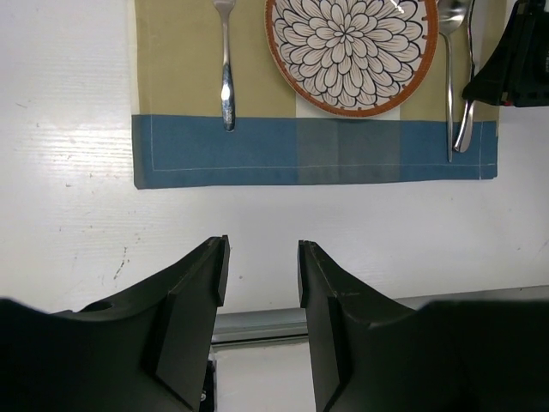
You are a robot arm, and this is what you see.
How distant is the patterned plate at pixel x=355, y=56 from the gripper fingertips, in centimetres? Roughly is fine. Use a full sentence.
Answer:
The patterned plate at pixel x=355, y=56 sits 34 centimetres from the gripper's fingertips.
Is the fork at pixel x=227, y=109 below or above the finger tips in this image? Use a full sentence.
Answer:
The fork at pixel x=227, y=109 appears above the finger tips in the image.
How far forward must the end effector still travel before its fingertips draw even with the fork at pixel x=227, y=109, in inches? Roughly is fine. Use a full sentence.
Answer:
The approach-axis offset between the TCP and the fork at pixel x=227, y=109 is 10 inches.
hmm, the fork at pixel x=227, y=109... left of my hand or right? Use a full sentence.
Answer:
To bring the tool in line with the fork at pixel x=227, y=109, nudge it left.
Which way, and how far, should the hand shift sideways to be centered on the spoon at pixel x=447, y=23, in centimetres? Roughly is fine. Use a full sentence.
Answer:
Taken left-right from the claw, the spoon at pixel x=447, y=23 is located 22 centimetres to the right.
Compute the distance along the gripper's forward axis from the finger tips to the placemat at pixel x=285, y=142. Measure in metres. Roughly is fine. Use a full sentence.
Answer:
Moving straight along its axis, the tool tip reaches the level of the placemat at pixel x=285, y=142 after 0.24 metres.
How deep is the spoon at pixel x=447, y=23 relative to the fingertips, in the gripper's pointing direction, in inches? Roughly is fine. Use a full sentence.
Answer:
The axial distance from the jaws to the spoon at pixel x=447, y=23 is 15 inches.
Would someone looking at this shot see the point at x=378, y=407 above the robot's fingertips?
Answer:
No.
